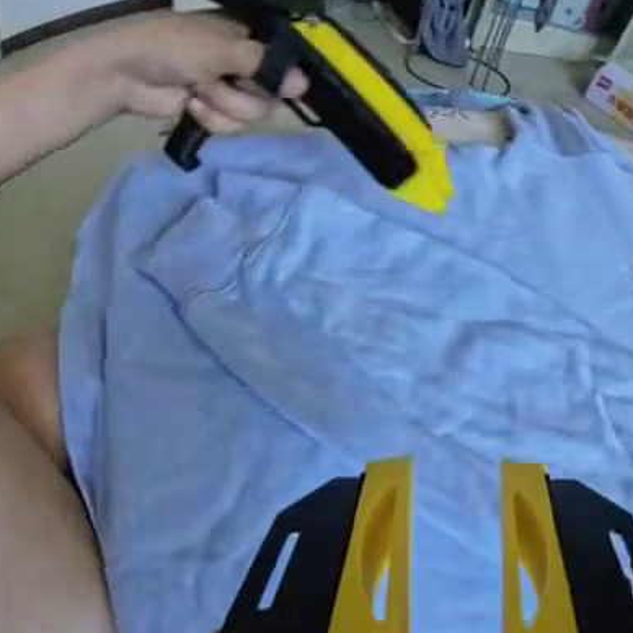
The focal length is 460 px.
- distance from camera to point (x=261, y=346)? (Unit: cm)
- About 37.3 cm
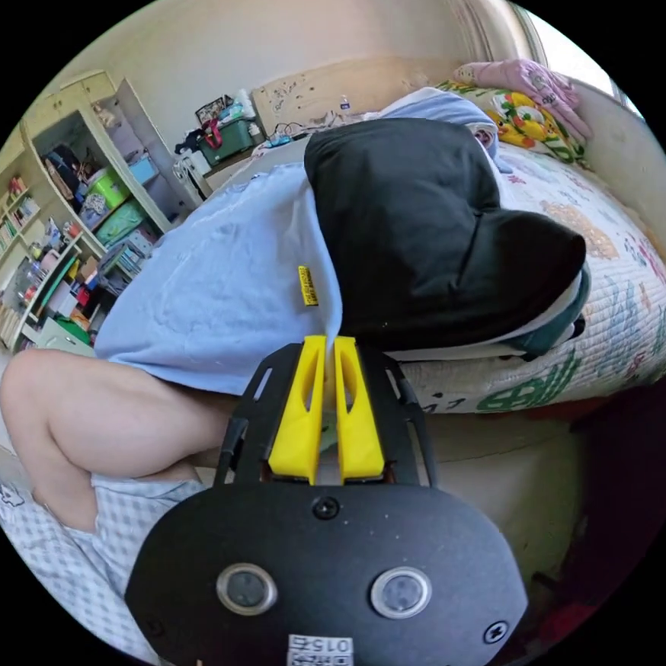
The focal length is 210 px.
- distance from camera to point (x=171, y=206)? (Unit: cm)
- About 259.6 cm
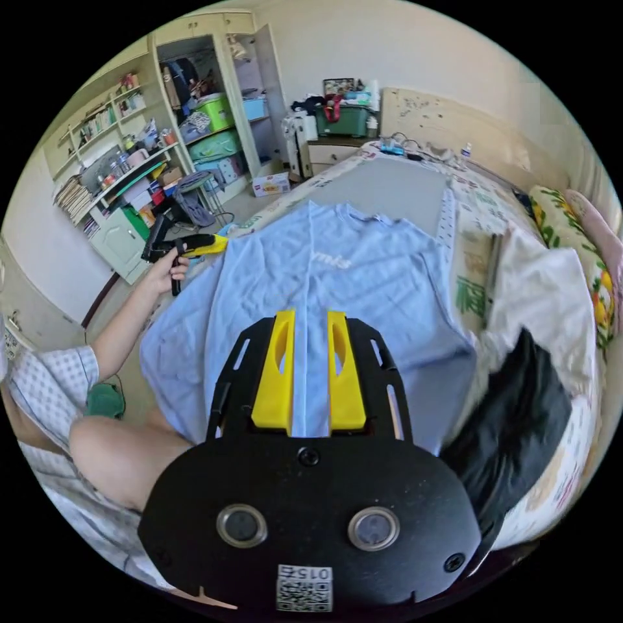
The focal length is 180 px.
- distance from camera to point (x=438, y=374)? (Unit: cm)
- About 32.4 cm
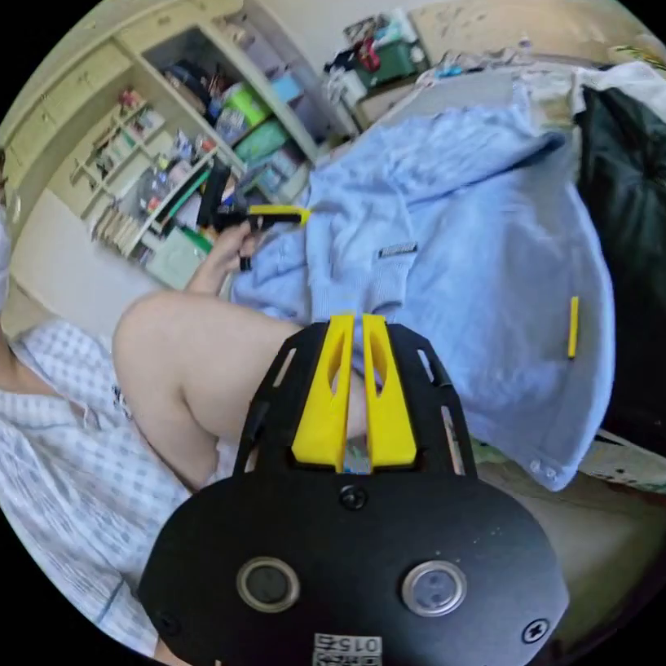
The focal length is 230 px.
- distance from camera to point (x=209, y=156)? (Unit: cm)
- About 200.7 cm
